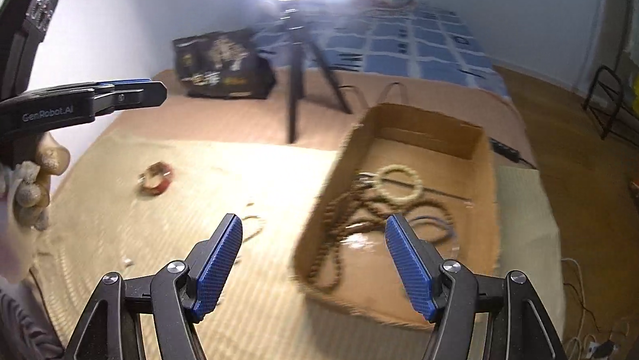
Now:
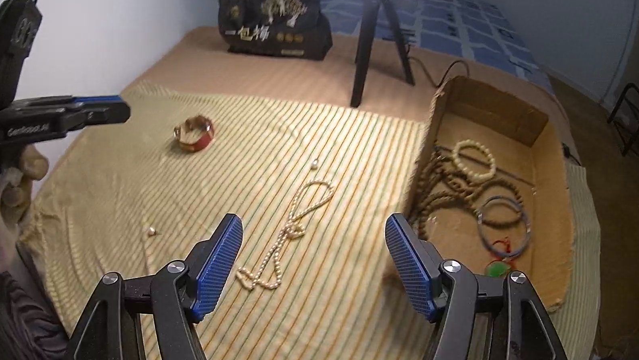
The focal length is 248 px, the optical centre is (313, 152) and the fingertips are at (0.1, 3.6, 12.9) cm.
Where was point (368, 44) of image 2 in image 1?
[295, 85]
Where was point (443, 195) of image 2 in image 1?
[361, 221]
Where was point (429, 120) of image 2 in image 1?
[340, 153]
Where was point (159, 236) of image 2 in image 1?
[133, 266]
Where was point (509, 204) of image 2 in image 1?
[434, 223]
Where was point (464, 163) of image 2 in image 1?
[386, 187]
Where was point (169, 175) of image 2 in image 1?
[138, 215]
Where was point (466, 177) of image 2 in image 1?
[388, 201]
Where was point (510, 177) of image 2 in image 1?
[440, 195]
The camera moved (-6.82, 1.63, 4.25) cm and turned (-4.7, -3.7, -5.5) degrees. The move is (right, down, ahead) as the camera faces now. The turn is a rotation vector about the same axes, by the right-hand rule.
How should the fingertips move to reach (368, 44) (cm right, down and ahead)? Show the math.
Same point in image 1: (295, 85)
Lens distortion: too large to triangulate
Depth ≈ 31.2 cm
Right of the camera ≈ 7.5 cm
Down from the camera ≈ -14.8 cm
From the fingertips = (right, down, depth) − fingertips = (7.5, -14.8, 31.2) − (0.1, 3.6, 12.9) = (7.4, -18.4, 18.3) cm
Would closing now pinch that exact spot? no
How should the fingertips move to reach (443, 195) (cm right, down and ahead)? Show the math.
Same point in image 1: (361, 221)
Lens distortion: too large to triangulate
Depth ≈ 22.2 cm
Right of the camera ≈ 13.0 cm
Down from the camera ≈ 4.3 cm
From the fingertips = (right, down, depth) − fingertips = (13.0, 4.3, 22.2) − (0.1, 3.6, 12.9) = (12.9, 0.7, 9.3) cm
Would closing now pinch that exact spot? no
